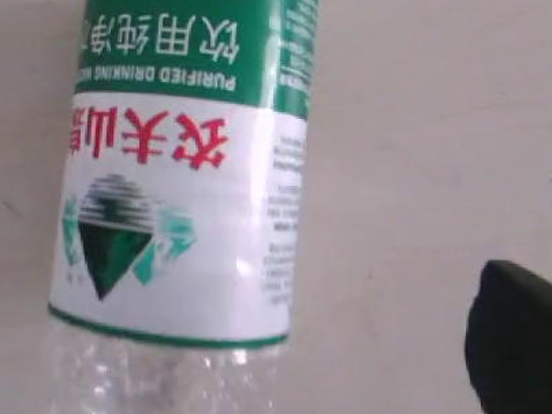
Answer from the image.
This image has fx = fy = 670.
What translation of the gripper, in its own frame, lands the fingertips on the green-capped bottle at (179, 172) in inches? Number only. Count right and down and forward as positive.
(-0.1, -0.4, +1.4)
